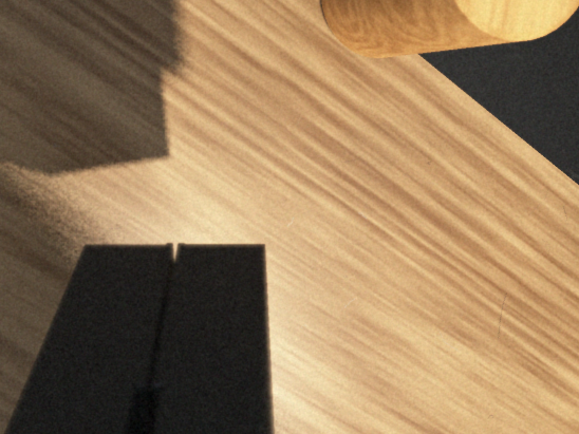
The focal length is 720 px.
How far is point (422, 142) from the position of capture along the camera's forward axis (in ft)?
0.564

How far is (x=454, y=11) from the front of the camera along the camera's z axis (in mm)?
113

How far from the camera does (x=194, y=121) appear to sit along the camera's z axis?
15.5cm

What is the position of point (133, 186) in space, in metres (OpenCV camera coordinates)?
(-0.033, -0.007, 0.153)

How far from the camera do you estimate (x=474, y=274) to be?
0.182 metres

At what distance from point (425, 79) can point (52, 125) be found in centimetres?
8.5

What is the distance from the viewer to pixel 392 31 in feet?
0.445

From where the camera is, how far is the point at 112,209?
0.152 meters

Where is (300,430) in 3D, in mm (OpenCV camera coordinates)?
(3, 51, 174)

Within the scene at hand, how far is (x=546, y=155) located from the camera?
7.27 inches

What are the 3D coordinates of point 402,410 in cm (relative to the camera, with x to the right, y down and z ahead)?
(2.8, 4.8, 18.2)

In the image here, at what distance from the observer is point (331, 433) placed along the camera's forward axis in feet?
0.580

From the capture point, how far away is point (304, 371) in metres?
0.172
